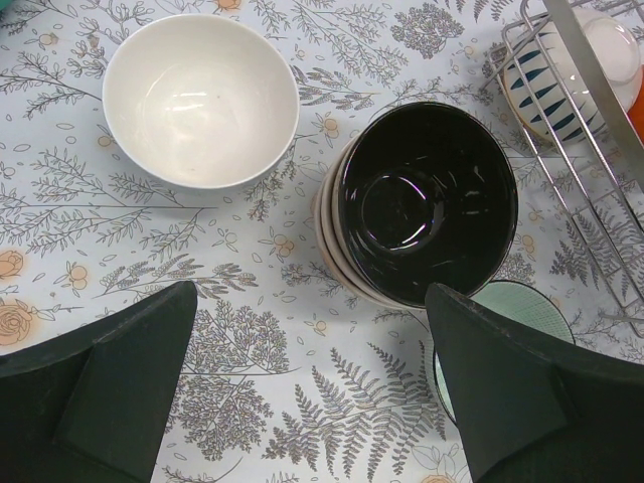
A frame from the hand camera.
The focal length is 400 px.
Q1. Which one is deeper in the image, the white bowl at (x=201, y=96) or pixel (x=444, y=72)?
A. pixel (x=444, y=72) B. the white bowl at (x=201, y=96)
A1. A

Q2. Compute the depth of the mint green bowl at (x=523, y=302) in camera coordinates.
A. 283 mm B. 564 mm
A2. A

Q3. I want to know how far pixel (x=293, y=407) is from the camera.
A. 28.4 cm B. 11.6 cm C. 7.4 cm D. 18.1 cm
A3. A

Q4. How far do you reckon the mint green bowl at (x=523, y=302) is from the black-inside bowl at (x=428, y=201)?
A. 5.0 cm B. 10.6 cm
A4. B

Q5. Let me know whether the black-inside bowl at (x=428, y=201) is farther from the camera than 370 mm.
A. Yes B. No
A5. B

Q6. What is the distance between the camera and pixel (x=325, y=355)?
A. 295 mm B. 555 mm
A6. A

